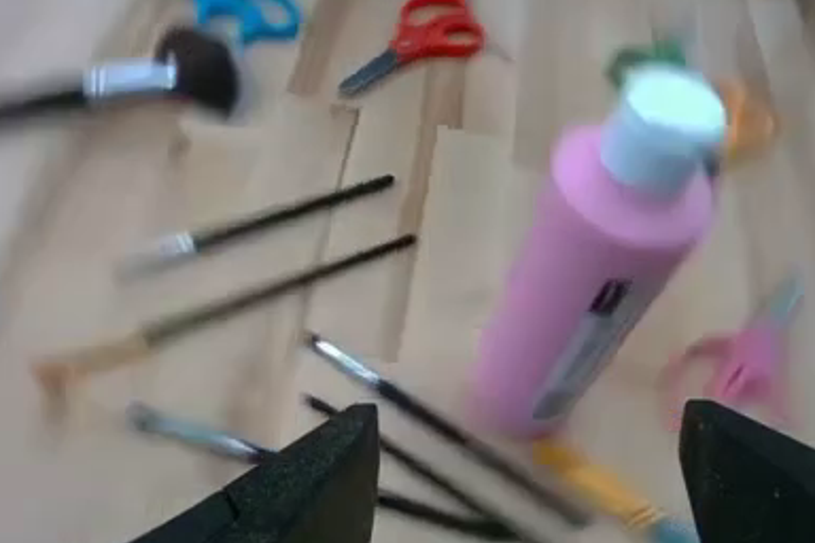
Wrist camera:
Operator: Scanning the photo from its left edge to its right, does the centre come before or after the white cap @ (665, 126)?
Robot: before
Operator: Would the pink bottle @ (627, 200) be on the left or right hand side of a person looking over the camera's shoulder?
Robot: right
